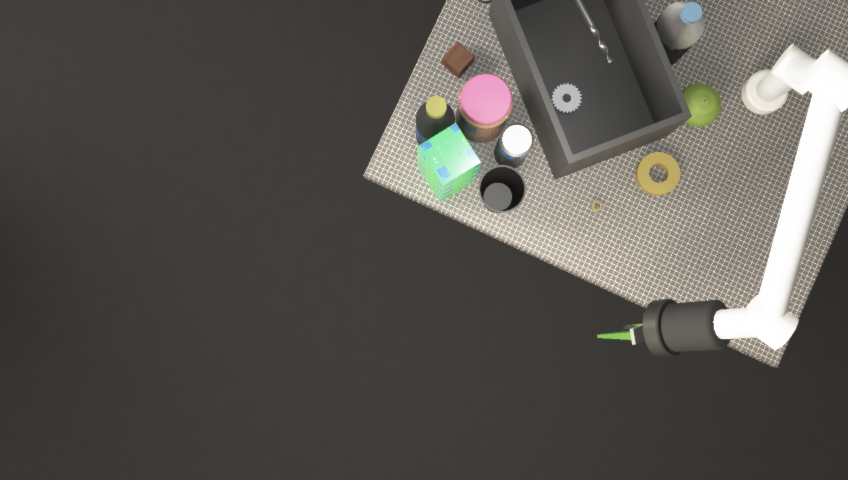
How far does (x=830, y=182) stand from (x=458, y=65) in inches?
25.48

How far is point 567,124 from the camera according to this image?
1.772 m

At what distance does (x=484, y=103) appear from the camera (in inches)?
63.88

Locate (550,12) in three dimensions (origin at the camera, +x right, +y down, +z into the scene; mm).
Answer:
(212, -382, 1789)

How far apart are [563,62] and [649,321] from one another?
49.5 centimetres

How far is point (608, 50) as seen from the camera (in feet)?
5.851

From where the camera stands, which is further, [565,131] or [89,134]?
[89,134]

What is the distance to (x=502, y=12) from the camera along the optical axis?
166.0 cm

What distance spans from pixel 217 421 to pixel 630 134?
131.0 cm

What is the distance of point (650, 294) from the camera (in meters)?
1.751

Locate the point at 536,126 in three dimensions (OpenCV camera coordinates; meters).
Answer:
(0.184, -0.186, 1.745)

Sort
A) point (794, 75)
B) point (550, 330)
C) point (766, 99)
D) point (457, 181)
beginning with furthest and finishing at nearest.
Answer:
1. point (550, 330)
2. point (766, 99)
3. point (457, 181)
4. point (794, 75)

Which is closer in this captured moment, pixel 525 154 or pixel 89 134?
pixel 525 154

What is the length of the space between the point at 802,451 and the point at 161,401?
1.492 m

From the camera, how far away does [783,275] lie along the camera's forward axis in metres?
1.391

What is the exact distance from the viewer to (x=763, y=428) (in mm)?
2476

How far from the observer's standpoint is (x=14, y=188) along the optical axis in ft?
8.261
